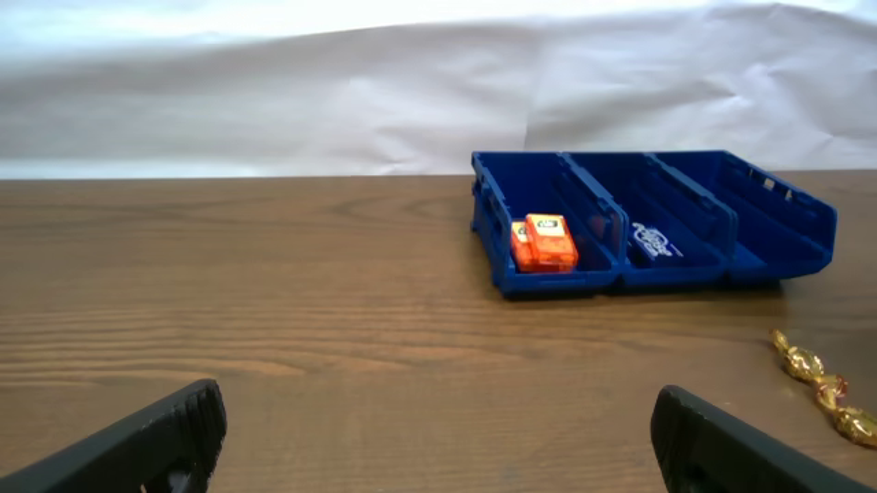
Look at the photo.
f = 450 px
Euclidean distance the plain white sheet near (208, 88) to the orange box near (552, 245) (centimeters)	44.2
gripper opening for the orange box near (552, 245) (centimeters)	3.7
